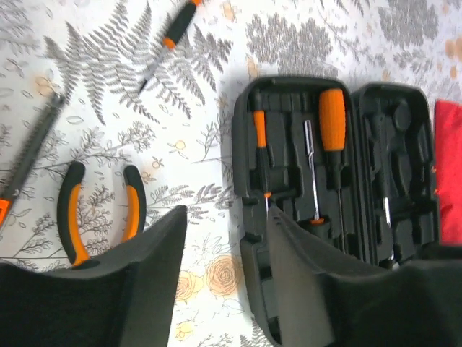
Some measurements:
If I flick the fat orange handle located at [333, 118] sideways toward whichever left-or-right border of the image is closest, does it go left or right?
right
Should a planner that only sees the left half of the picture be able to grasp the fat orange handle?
no
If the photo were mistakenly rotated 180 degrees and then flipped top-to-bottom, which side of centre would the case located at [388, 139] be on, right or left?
left
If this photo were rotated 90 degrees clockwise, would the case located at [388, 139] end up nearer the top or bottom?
bottom
